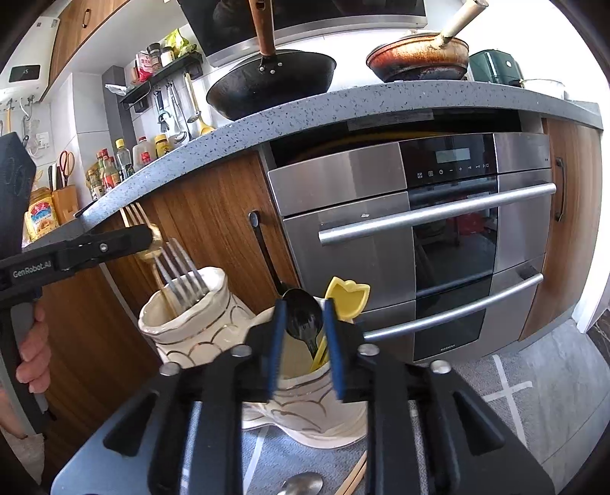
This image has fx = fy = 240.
Find which of the surface at (242, 263) and the surface at (257, 415) lies farther from the camera. Answer in a sentence.
=> I think the surface at (242, 263).
Range to the black spoon at (303, 318), in centimeters? Answer in a sentence.
=> It's about 16 centimetres away.
What's the depth of the surface at (386, 230) in this frame, in centimeters? Answer in a sentence.
=> Its depth is about 31 centimetres.
Which has the lower depth value, the surface at (166, 407) or the surface at (445, 256)? Answer in a sentence.
=> The surface at (166, 407) is in front.
what is distance between the surface at (454, 225) and the black spoon at (303, 318)
[centimeters] Tell me briefly.
=> Somewhere around 33 centimetres.
Could you work out the distance between the surface at (325, 138) and the surface at (386, 230), in centimeters? Tell me briefly.
=> approx 21 centimetres
